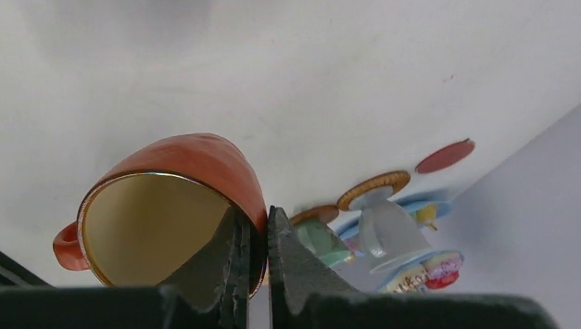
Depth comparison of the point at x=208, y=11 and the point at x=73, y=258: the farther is the point at x=208, y=11.
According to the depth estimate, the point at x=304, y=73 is 0.28 meters from the camera.
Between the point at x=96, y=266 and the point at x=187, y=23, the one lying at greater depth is the point at x=187, y=23.
